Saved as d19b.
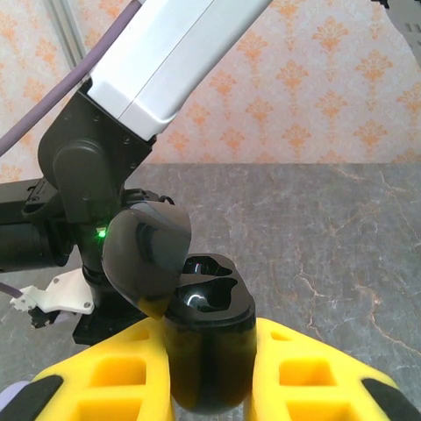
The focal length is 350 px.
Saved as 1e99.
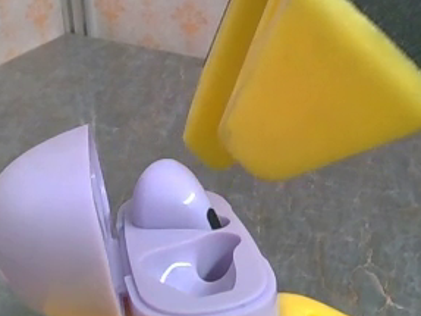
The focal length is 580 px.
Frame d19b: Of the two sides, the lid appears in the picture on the left.
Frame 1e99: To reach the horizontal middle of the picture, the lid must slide right.
